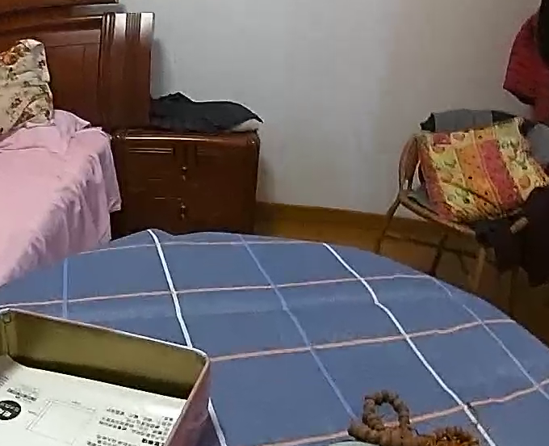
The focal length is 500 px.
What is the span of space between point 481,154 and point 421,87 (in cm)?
78.2

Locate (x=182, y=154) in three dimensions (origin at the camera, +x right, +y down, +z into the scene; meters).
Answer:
(-0.318, -0.254, 1.784)

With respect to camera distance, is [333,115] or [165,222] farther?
[333,115]

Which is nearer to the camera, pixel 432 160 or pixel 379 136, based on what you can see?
pixel 432 160

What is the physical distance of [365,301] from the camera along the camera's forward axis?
44.4 centimetres

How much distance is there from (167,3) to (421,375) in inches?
77.22

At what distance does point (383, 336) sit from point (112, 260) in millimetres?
252

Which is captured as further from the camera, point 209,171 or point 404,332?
point 209,171

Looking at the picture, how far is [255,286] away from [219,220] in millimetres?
1453

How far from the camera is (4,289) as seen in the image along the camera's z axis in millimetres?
383

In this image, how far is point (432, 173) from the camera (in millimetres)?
1576

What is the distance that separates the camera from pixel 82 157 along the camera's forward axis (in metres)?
1.451

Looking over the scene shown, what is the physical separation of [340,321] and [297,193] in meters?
1.931

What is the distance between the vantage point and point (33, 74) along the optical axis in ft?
5.380

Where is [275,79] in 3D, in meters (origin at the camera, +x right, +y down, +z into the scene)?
(0.027, -0.631, 2.124)

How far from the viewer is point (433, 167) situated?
5.172 ft

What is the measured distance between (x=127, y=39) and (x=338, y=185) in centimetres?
112.9

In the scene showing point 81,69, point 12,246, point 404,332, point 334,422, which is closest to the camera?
point 334,422

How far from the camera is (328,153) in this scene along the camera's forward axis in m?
2.279

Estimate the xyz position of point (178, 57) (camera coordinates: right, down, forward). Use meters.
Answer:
(-0.364, -0.720, 2.026)

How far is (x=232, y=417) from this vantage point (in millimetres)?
290

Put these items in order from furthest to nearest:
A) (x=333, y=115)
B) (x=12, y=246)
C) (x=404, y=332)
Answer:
1. (x=333, y=115)
2. (x=12, y=246)
3. (x=404, y=332)

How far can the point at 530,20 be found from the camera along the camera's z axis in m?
1.788
